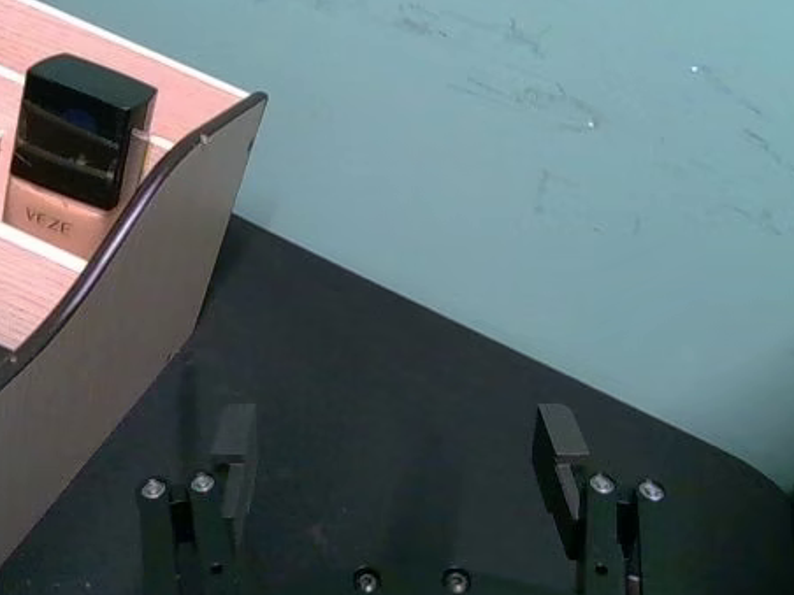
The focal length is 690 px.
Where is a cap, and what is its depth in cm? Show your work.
Location: (78, 150)
Edge pixels: (65, 195), (97, 66)
Apparent size = sqrt((97 - 65)^2 + (195 - 66)^2) = 133 px
Real size: about 4.6 cm
Distance = focal length * real size / apparent size = 690 * 4.6 / 133 = 23.9 cm
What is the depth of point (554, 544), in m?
0.322
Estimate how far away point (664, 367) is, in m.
0.457
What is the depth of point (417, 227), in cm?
46.8
